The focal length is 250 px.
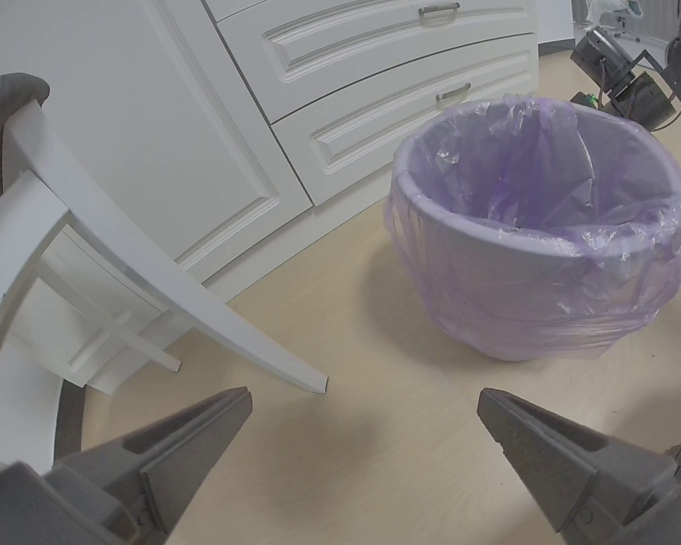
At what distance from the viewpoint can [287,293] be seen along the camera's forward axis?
50.2 centimetres

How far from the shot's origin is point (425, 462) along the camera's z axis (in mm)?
240

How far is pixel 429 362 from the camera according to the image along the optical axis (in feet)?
1.03

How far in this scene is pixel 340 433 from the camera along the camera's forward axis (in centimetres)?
30.0

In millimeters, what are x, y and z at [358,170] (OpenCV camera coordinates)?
(35, -209, 494)

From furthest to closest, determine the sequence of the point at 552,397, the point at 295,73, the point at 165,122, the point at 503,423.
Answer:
the point at 295,73 > the point at 165,122 > the point at 552,397 > the point at 503,423

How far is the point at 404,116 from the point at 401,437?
1.839 feet

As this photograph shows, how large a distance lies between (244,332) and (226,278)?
0.33 meters

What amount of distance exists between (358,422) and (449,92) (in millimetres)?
647

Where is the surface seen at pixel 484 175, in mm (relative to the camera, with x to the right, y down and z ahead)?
(166, -113, 252)

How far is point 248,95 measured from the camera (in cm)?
33.2

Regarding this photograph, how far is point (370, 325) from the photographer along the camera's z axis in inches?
15.19

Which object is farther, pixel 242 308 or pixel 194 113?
pixel 242 308

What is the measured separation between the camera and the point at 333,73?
0.36 m

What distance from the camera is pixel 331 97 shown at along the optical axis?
15.10 inches

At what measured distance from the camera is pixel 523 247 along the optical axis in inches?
4.05

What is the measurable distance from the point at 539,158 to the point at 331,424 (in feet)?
1.37

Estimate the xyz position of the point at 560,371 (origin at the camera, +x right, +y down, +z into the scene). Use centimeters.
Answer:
(26.9, 12.5, 22.9)

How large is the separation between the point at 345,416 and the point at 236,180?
40.9cm

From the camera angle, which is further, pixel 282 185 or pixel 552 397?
pixel 282 185

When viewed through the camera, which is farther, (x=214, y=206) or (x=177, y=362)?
(x=177, y=362)

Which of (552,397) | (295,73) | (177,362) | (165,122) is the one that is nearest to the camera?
(552,397)

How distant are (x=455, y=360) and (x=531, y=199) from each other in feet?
0.74
